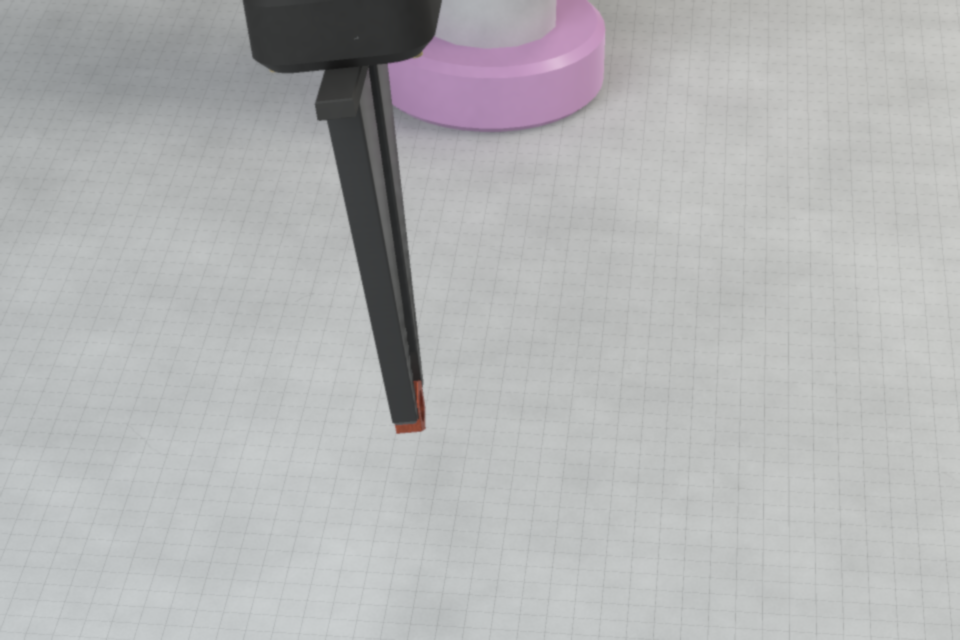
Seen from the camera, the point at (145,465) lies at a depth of 44.0 inches.
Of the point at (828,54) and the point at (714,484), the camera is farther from the point at (828,54).
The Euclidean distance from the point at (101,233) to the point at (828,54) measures 15.6 inches.
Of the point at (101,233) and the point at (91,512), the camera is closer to the point at (91,512).
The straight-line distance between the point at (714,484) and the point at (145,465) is 8.9 inches.
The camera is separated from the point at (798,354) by 47.0 inches.
